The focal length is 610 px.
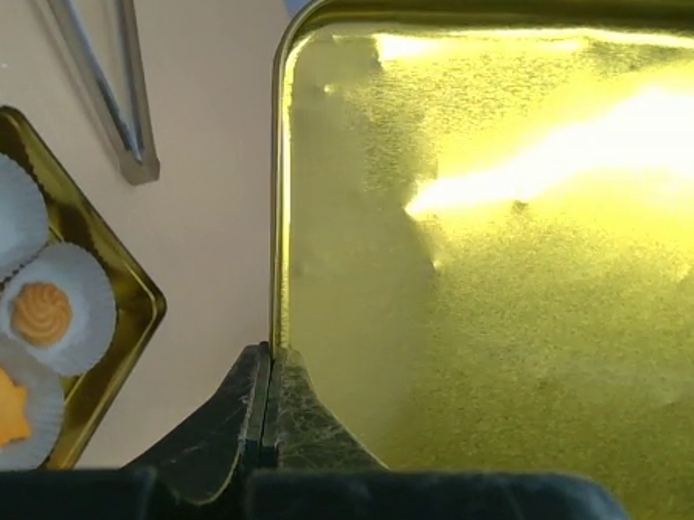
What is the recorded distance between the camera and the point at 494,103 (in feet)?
0.471

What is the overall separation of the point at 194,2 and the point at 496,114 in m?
0.536

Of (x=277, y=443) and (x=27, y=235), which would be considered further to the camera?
(x=27, y=235)

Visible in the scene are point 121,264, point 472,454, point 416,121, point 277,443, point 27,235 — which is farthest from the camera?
point 121,264

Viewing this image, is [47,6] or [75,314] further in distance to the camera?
[47,6]

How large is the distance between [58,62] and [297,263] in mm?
379

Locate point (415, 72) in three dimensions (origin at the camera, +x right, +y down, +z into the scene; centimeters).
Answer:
(1.5, -4.1, 13.6)

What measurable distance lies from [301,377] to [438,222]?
0.178 feet

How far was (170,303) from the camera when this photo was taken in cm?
49.4

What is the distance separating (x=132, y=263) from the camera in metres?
0.398

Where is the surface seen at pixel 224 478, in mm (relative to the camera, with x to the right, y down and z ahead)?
(-14, 26, 69)

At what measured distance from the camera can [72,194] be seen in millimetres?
369

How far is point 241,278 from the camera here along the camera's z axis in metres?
0.590

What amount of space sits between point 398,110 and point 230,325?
1.478 feet

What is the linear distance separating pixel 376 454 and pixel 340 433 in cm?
7.6

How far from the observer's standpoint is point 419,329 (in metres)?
0.155

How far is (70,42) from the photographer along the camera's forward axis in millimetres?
444

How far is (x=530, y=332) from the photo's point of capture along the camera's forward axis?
0.164m

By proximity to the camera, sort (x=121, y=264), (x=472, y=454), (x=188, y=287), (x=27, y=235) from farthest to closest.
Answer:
(x=188, y=287)
(x=121, y=264)
(x=27, y=235)
(x=472, y=454)

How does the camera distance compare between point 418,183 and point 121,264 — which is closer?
point 418,183

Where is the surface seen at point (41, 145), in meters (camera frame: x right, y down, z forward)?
(-0.179, -0.068, 0.345)

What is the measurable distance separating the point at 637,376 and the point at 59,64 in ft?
1.396

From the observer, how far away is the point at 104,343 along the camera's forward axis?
39.8 cm
